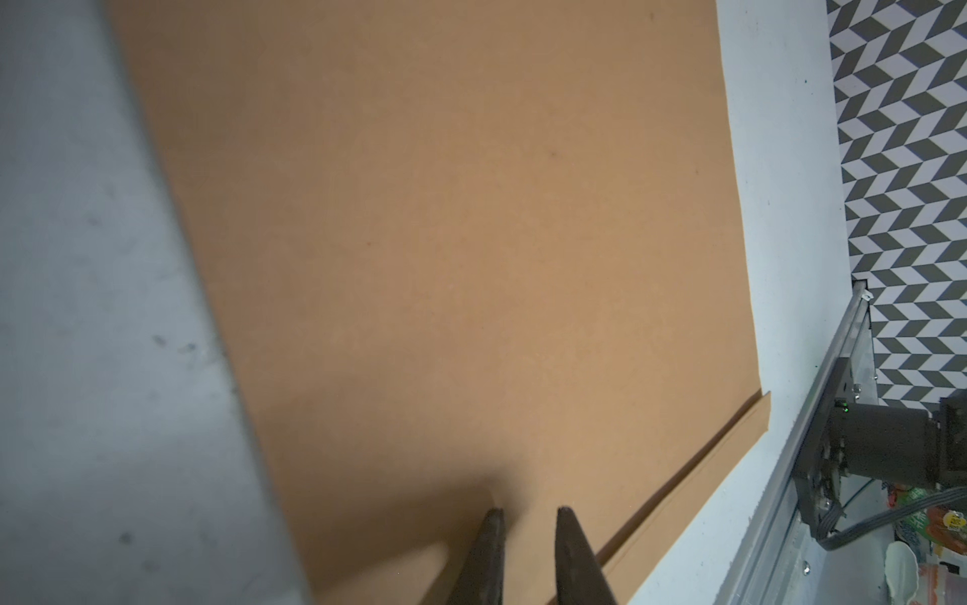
For alignment with the envelope seen at 444,236, the direction of travel is left.
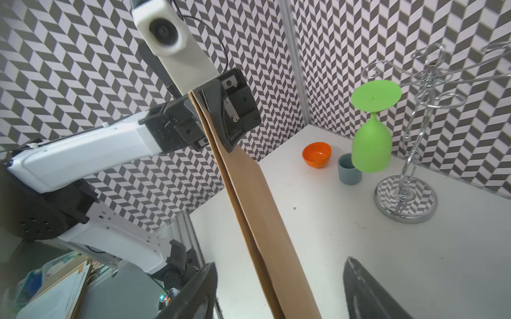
For alignment with the upside-down green goblet, the direction of travel is right.
